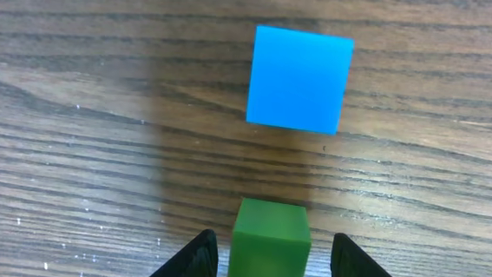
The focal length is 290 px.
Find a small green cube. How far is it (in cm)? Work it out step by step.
Pixel: (272, 254)
Edge pixels: (230, 246), (308, 256)
Size in pixels = √((308 - 230)² + (256 - 246)²) = 79 px
Real size ≈ 2.5 cm
Distance from the camera = focal length × real size / size in pixels = 290 × 2.5 / 79 = 9.2 cm
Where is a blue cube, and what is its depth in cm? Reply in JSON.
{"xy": [299, 79], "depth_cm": 8.0}
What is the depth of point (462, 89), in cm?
10.4
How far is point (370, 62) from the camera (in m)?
0.102
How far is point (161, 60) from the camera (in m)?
0.103
